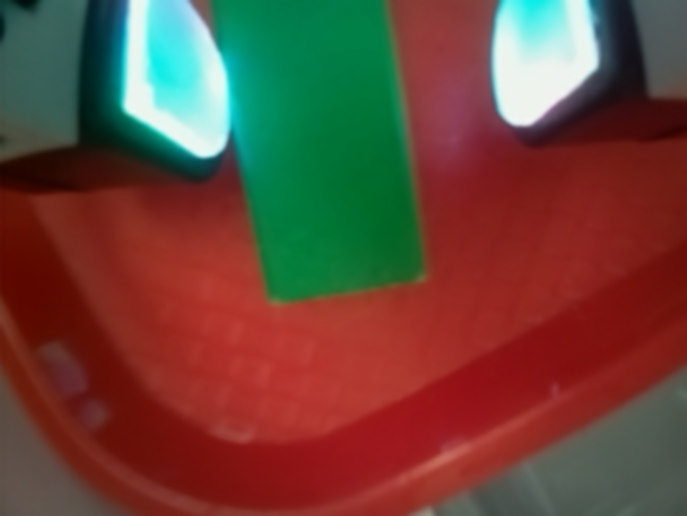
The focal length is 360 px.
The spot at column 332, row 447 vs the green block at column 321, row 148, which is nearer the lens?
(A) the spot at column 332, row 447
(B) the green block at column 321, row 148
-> (B)
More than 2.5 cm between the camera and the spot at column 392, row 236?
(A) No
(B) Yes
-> (B)
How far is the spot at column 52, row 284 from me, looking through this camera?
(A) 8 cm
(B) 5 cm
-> (A)
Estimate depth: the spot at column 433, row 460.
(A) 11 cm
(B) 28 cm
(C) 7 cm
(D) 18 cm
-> (C)
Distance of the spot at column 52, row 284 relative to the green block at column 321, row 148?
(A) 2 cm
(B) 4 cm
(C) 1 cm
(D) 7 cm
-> (D)
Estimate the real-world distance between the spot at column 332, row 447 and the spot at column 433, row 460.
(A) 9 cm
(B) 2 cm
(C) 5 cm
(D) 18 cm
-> (B)
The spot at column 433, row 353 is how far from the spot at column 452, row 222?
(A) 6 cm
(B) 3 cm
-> (B)
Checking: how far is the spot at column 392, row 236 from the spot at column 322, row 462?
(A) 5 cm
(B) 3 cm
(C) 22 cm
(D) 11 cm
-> (A)
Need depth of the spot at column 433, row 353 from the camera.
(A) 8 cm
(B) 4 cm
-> (A)
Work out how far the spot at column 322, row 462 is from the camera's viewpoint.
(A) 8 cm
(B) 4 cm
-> (A)
